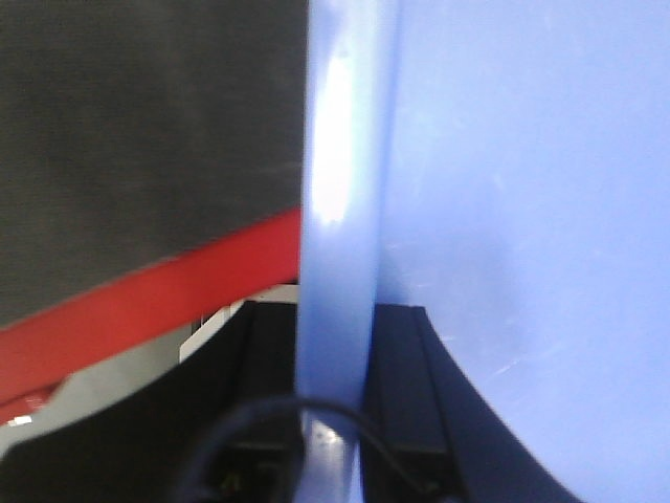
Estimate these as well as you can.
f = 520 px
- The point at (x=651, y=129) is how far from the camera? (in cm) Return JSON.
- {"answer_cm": 13.1}
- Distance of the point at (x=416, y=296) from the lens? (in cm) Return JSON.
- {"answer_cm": 14.1}
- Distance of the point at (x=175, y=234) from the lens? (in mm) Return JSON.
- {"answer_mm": 254}
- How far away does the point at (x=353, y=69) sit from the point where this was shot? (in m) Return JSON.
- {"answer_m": 0.076}
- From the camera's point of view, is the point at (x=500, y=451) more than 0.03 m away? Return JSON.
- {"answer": true}
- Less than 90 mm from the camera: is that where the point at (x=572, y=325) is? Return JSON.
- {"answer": false}
